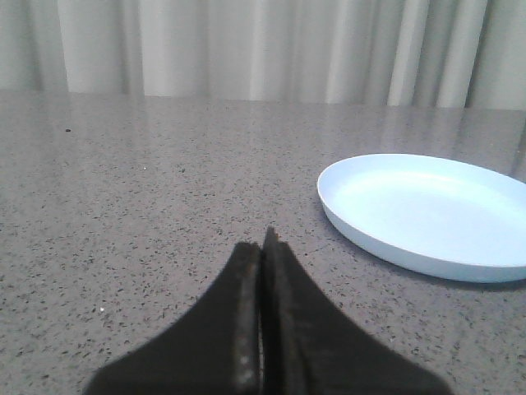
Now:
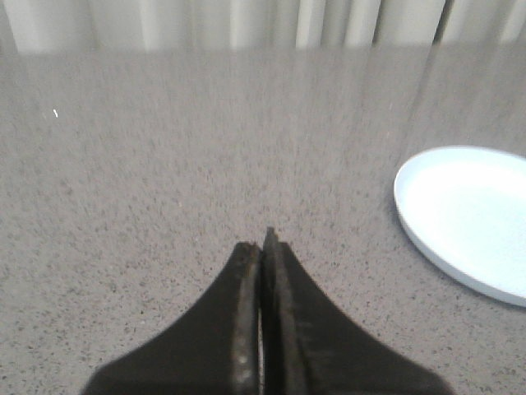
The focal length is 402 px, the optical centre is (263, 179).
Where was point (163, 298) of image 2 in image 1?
hidden
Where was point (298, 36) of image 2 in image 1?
[391, 93]
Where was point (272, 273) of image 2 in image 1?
on the gripper
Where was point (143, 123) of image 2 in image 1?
[247, 138]
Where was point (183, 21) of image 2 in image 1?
[285, 75]
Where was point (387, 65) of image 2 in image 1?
[483, 118]
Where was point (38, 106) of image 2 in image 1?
[159, 122]
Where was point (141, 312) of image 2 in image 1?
hidden
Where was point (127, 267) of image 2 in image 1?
[233, 220]
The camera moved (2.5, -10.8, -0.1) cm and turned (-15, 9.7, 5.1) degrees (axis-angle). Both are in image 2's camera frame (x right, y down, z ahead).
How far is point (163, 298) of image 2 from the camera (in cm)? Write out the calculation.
Same point in image 1: hidden, so can't triangulate
Depth by eye ~ 27.9 cm
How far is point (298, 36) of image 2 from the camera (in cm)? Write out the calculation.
Same point in image 1: (391, 93)
Lens distortion: small
Corrected for the turn = (391, 93) rotated by (15, -9.7, -5.1) degrees = (314, -30)
Parallax in y = -30 - 36 = -66 px
Pixels from centre = -30 - 179 = -209 px
Depth = (focal length * move down - pixels from centre * move ahead) / parallax = (402 * (-10.8) - (-209) * (-0.1)) / (-66) = (-4341.6 - 20.9) / (-66) = -4362.5 / (-66) = 66.1 cm
